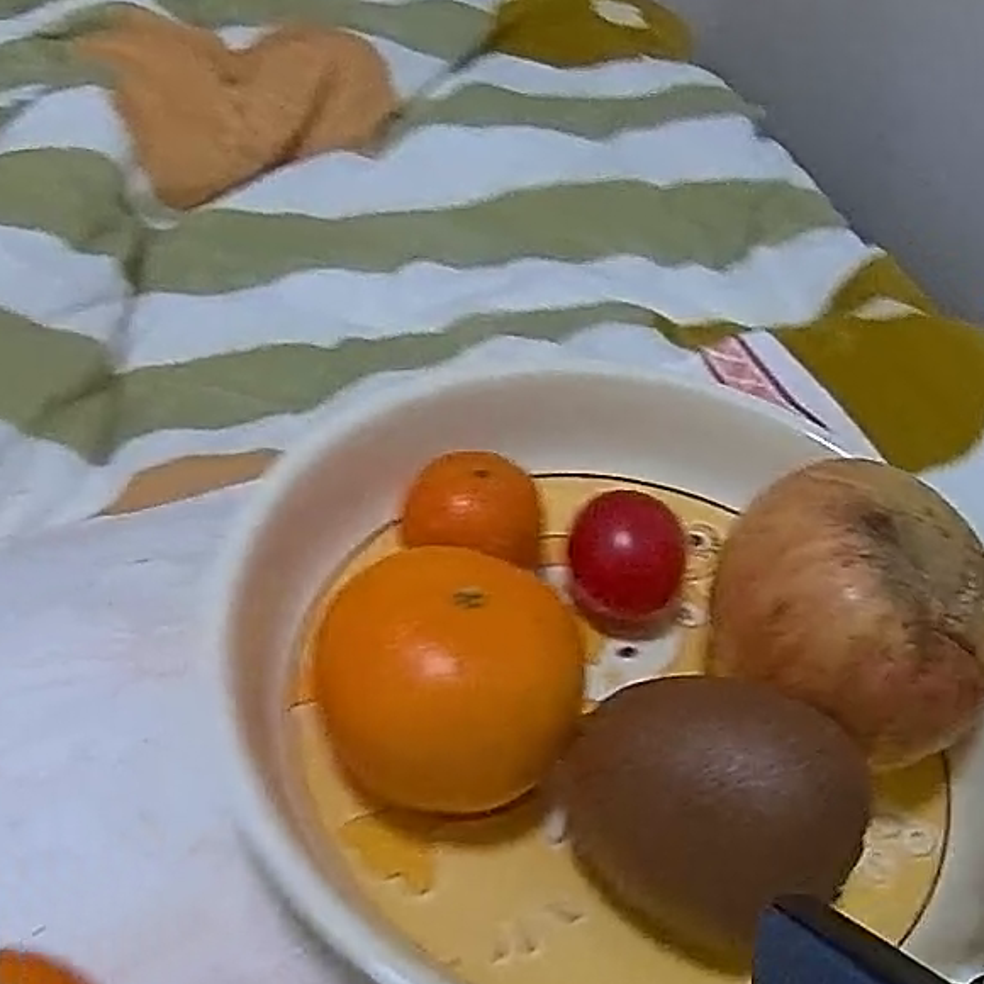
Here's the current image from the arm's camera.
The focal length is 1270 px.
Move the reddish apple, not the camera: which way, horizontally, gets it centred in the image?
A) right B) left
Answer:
B)
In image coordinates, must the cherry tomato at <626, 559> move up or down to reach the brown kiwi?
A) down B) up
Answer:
A)
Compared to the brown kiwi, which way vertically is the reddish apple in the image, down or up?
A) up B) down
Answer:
A)
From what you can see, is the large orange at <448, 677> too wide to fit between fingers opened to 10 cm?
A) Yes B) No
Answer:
B)
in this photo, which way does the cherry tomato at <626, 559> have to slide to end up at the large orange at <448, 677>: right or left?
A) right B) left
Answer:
B)
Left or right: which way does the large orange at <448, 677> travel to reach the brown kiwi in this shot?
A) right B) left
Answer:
A)
